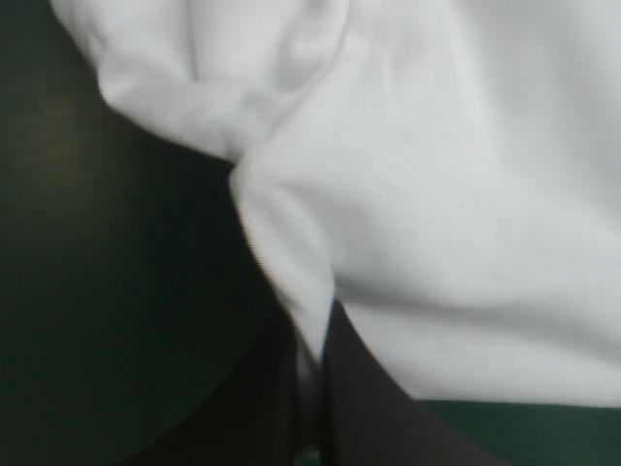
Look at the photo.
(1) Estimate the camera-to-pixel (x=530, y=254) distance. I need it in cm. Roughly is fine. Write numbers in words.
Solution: twelve centimetres
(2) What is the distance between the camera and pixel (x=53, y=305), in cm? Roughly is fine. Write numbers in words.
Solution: fourteen centimetres
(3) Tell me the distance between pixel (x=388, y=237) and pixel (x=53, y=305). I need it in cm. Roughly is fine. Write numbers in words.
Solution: ten centimetres
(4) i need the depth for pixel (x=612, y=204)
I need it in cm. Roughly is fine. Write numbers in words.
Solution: twelve centimetres
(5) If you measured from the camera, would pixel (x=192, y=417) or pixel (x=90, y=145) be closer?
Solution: pixel (x=192, y=417)
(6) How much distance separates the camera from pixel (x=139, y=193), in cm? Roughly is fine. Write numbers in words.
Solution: thirteen centimetres
